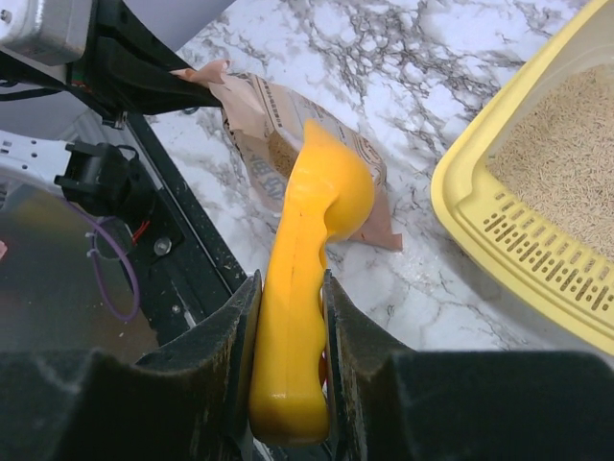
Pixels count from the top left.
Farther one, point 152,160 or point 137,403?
point 152,160
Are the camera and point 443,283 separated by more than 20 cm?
yes
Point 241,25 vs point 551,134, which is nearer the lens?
point 551,134
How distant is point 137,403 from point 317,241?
11 cm
